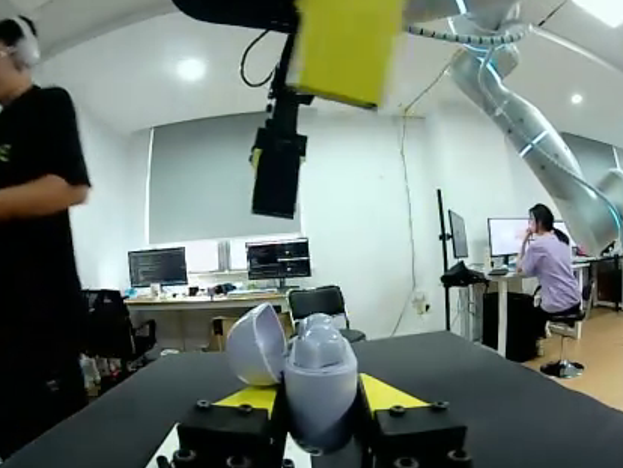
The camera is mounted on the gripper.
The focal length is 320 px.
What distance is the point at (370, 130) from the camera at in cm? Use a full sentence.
The point at (370, 130) appears at a camera distance of 308 centimeters.
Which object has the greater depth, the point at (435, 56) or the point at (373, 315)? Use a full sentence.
Of the pair the point at (435, 56) and the point at (373, 315), the one farther out is the point at (373, 315).
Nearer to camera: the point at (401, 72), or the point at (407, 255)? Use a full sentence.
Looking at the point at (401, 72) and the point at (407, 255), the camera sits closer to the point at (401, 72).
